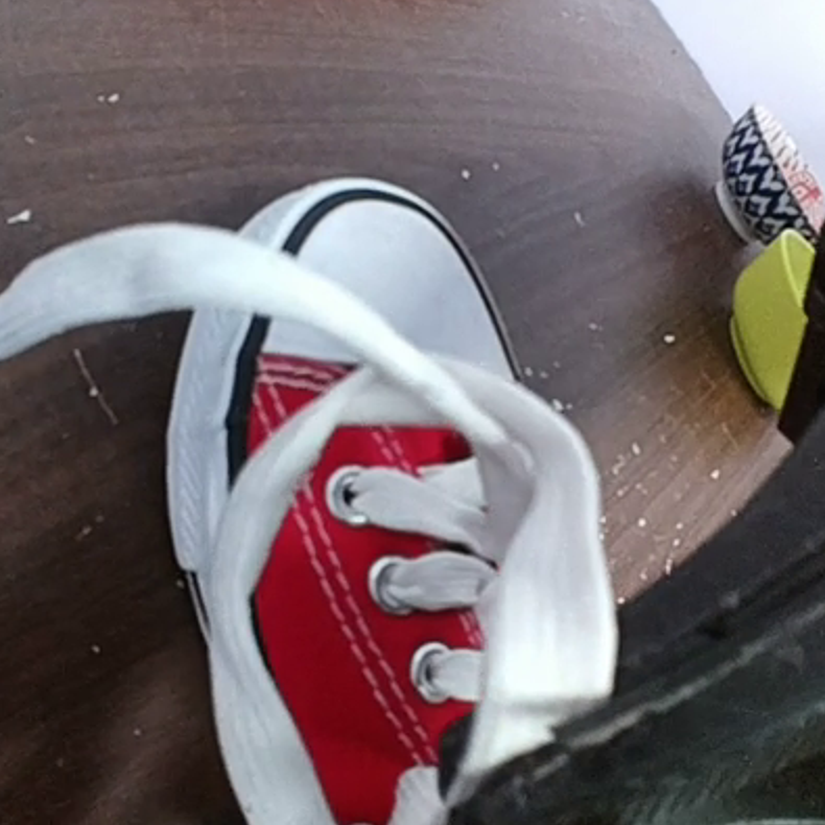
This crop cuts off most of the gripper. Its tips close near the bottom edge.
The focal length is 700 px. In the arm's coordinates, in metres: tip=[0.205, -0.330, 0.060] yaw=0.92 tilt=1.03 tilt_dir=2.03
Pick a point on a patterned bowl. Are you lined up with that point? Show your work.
Patterned bowl: at (767, 195)
Where the gripper would land if lowered straight down: (405, 800)
Error right in the picture: about 0.275 m
Error up in the picture: about 0.302 m
Picture right, in the arm's axes = (cos(yaw), sin(yaw)) = (cos(0.92), sin(0.92)) = (0.606, 0.796)
Picture up, in the arm's axes = (-sin(yaw), cos(yaw)) = (-0.796, 0.606)
Move = error right * picture right + error up * picture up = 0.275 * (0.606, 0.796) + 0.302 * (-0.796, 0.606) = (-0.074, 0.402) m
Target = tip + move = (0.205, -0.330) + (-0.074, 0.402) = (0.131, 0.072) m
Distance to move = sqrt((-0.074)^2 + 0.402^2) = 0.409 m
Lined up (within 0.02 m)? 0.409 >= 0.02, so no
